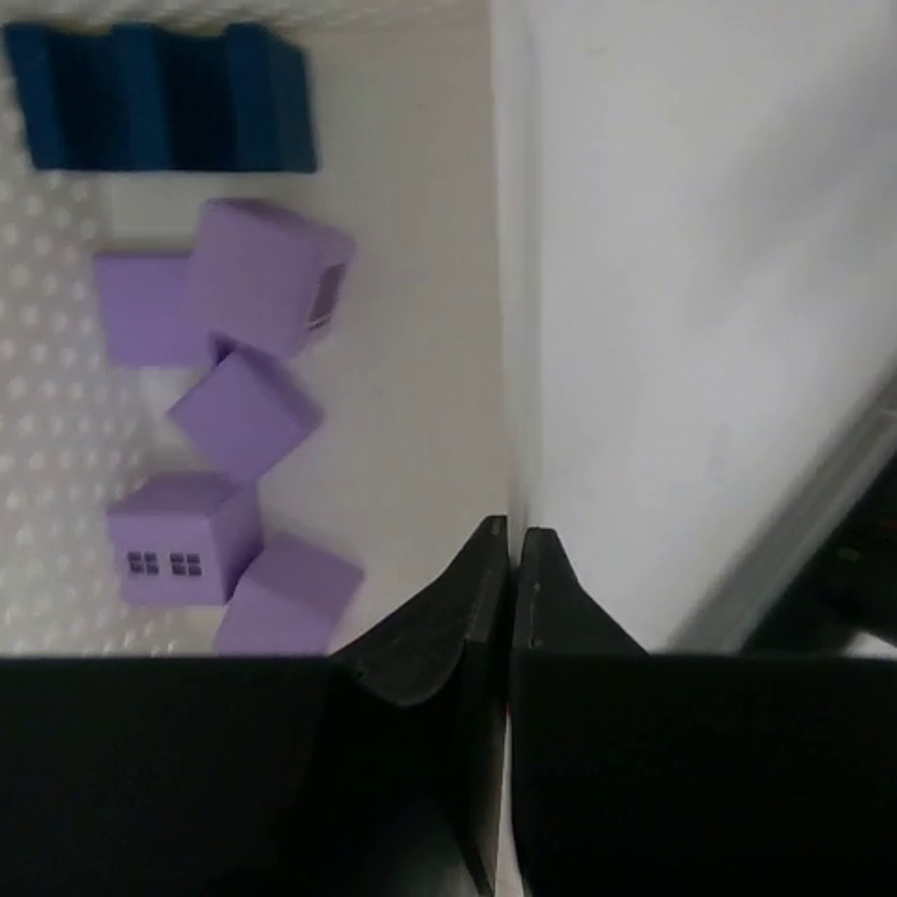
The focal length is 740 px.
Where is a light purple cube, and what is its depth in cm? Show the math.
Position in the image: (184, 533)
Endpoints: (184, 473), (184, 604)
Apparent size = 604 - 473 = 131 px
Physical size ≈ 3.8 cm
Distance from the camera = focal length * physical size / apparent size = 740 * 3.8 / 131 = 21.5 cm
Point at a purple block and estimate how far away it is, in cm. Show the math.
Position in the image: (292, 598)
Endpoints: (239, 587), (334, 631)
Apparent size = sqrt((334 - 239)^2 + (631 - 587)^2) = 105 px
Physical size ≈ 3.0 cm
Distance from the camera = focal length * physical size / apparent size = 740 * 3.0 / 105 = 21.1 cm
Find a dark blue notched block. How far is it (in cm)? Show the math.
Position in the image: (139, 98)
Endpoints: (17, 97), (307, 97)
Apparent size = 307 - 17 = 290 px
Physical size ≈ 6.6 cm
Distance from the camera = focal length * physical size / apparent size = 740 * 6.6 / 290 = 16.8 cm
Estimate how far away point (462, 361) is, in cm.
20.7
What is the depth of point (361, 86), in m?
0.19
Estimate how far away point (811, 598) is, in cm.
47.8
